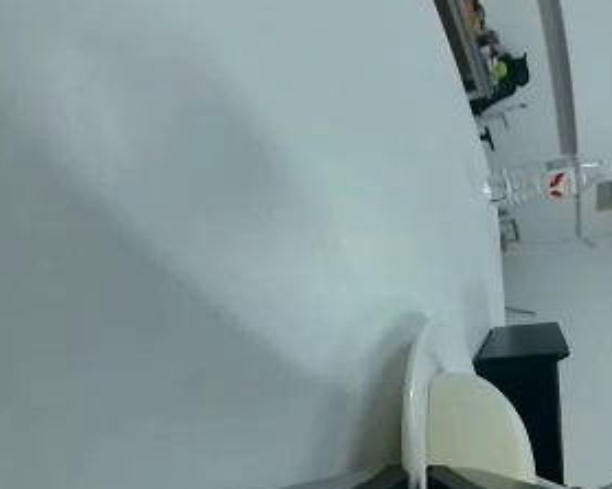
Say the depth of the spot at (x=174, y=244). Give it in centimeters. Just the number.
6.5
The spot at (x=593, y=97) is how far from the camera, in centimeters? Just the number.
213.4
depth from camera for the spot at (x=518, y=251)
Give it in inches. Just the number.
137.4
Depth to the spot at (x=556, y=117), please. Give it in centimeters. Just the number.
247.0
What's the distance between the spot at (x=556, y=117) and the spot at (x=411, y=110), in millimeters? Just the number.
3315
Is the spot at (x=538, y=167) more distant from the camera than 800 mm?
no
